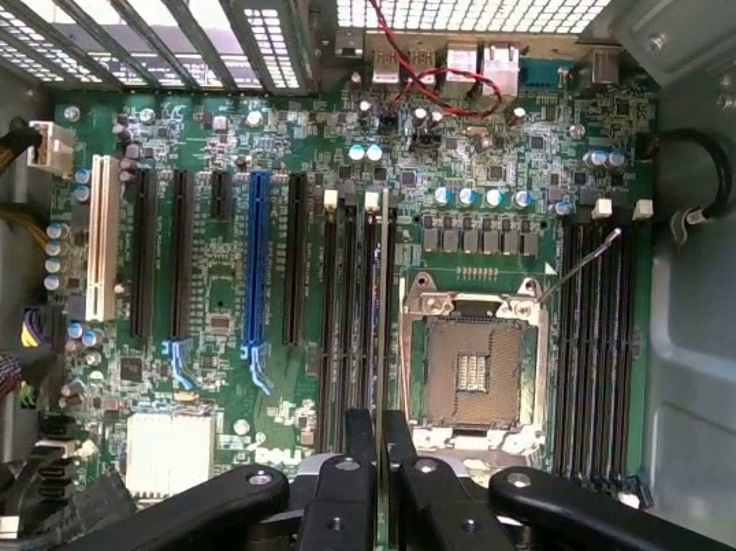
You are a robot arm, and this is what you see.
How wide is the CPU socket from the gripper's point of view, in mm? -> Around 49mm.
